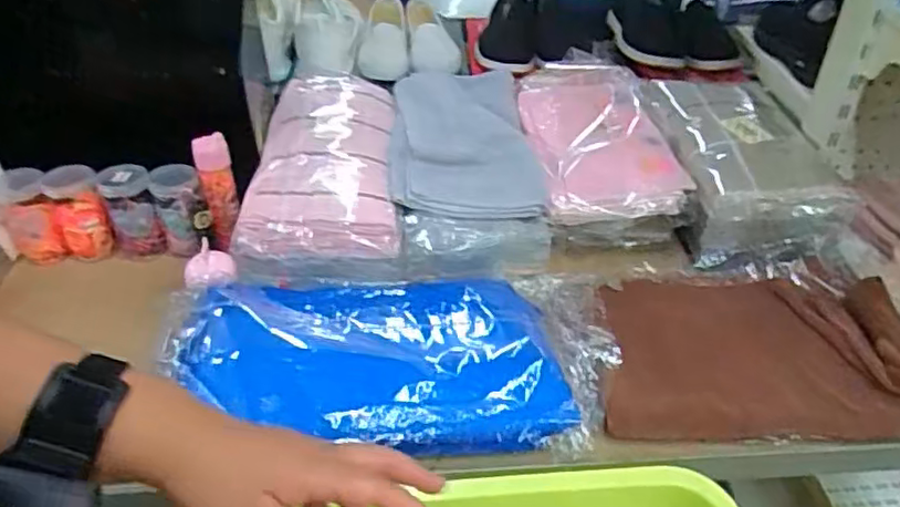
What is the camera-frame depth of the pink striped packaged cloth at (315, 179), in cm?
83.9
